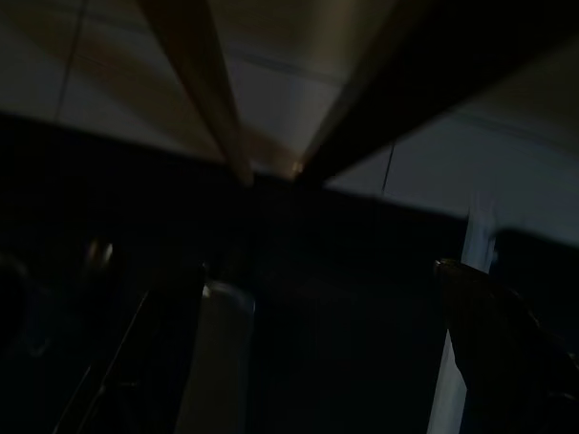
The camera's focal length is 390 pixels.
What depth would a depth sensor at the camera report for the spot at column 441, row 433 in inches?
28.1 in
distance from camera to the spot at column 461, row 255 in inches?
28.4 in
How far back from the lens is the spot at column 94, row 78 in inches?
26.4 in
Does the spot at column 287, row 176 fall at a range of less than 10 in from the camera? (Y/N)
N
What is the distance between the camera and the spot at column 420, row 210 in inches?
28.1 in
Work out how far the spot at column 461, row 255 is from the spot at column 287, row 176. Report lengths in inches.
14.0 in
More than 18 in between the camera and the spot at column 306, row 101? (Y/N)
Y
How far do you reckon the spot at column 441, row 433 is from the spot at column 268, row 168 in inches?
23.0 in
